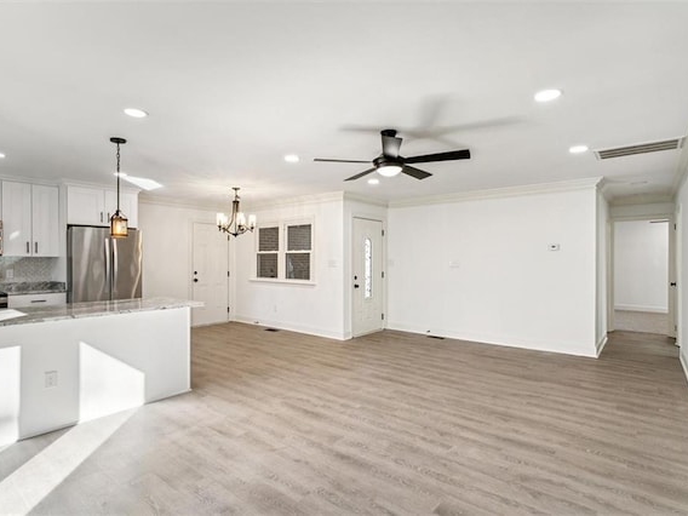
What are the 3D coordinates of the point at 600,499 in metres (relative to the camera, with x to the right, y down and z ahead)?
(1.49, 1.41, 2.31)

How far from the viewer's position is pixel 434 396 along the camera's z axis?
3982 millimetres

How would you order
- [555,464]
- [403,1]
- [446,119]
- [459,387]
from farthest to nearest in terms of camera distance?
[459,387]
[446,119]
[555,464]
[403,1]

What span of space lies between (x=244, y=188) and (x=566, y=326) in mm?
5336

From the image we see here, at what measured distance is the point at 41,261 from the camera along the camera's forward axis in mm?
5745

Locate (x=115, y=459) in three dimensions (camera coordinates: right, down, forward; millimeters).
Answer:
(-1588, 1400, 2651)

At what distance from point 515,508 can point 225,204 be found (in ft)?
23.7

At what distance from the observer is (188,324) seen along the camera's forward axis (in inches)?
162

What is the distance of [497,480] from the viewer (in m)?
2.49

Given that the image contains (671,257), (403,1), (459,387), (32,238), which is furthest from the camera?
(671,257)

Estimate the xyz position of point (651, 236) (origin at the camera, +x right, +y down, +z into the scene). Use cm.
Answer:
(780, -54, 1010)

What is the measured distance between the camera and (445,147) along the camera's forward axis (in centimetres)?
399

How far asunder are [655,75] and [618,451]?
2.59m

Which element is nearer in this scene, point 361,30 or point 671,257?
point 361,30

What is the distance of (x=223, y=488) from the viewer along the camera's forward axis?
234cm

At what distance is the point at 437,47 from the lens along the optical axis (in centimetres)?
215

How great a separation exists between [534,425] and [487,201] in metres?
4.03

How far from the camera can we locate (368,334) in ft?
23.3

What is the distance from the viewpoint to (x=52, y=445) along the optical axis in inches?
112

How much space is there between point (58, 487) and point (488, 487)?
2626 millimetres

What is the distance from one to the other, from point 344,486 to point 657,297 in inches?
432

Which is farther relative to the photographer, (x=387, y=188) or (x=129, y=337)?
(x=387, y=188)

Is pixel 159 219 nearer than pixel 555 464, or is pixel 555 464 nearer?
pixel 555 464
